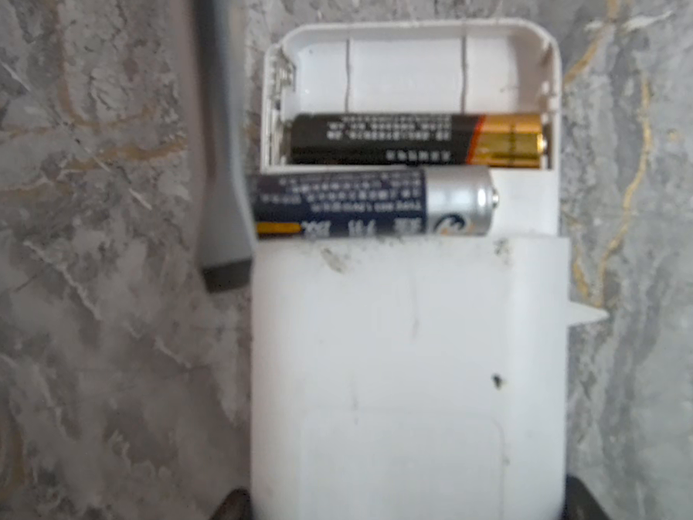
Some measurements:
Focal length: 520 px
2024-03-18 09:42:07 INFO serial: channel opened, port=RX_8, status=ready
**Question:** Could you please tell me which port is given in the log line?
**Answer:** RX_8

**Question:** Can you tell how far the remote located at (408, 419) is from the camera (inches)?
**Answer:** 3.3 inches or so.

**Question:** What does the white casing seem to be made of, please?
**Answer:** Plastic

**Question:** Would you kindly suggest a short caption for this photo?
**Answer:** Batteries in an open white device

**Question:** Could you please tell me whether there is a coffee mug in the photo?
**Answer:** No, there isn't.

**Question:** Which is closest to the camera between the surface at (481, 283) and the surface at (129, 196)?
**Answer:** The surface at (481, 283), by the look of it.

